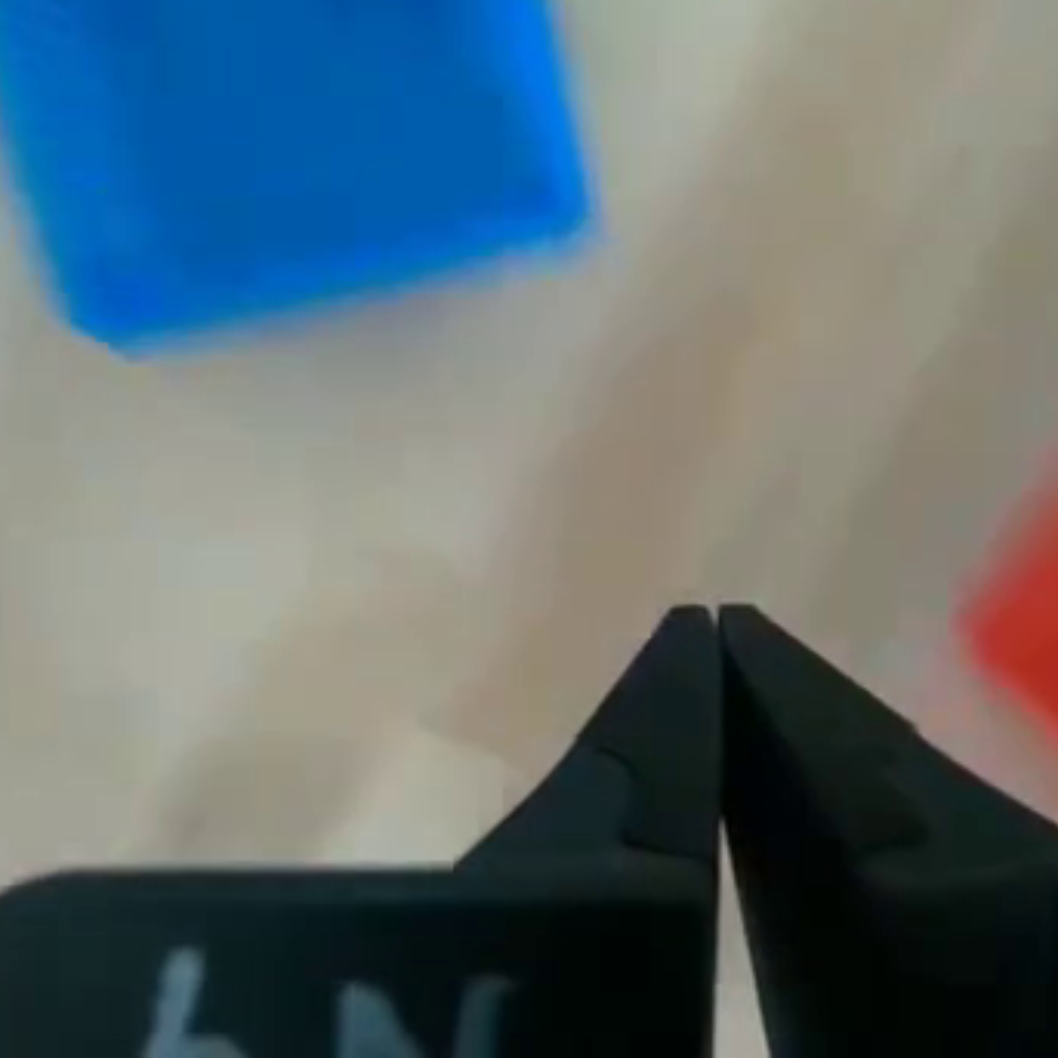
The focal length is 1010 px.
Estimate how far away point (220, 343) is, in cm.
25.2
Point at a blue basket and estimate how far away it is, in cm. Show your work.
Location: (282, 106)
Edges: (7, 154), (550, 35)
Size in pixels = √((550 − 7)² + (154 − 35)²) = 556 px
Real size ≈ 13.3 cm
Distance = focal length × real size / size in pixels = 1010 × 13.3 / 556 = 24.2 cm
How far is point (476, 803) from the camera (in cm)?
28.1
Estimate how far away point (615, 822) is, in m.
0.063
